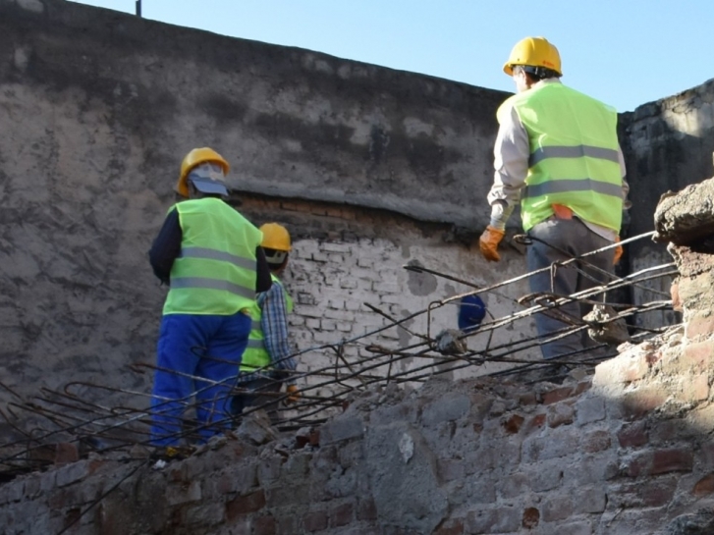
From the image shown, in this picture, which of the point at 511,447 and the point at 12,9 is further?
the point at 12,9

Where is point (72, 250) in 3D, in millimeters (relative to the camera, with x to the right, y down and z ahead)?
(-1928, -113, 9985)

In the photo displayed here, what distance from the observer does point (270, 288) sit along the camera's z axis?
8461 mm

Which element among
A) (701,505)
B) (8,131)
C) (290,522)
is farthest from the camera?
(8,131)

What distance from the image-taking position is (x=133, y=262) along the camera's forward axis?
33.3 feet

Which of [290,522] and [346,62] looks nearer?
[290,522]

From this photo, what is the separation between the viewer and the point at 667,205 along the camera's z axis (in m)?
4.53

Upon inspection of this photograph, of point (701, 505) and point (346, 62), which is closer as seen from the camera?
point (701, 505)

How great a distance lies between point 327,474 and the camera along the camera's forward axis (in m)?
6.04

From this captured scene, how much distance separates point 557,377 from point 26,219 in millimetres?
5178

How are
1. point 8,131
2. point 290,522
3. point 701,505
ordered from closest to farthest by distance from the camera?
point 701,505
point 290,522
point 8,131

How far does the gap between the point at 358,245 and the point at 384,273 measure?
278mm

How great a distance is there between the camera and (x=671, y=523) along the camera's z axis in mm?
4199

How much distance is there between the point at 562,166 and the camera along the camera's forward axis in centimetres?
712

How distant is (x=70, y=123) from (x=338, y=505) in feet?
16.7

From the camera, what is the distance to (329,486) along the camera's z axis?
6.01m

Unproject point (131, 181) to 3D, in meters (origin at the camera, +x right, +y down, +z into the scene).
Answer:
(-1.58, -0.60, 10.30)

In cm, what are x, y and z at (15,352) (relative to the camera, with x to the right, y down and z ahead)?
(-224, 56, 969)

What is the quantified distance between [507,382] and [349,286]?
5.21 meters

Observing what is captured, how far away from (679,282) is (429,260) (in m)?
6.60

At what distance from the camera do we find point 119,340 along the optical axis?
1002 centimetres

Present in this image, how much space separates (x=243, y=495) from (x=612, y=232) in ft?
7.25

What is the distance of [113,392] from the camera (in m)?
9.81
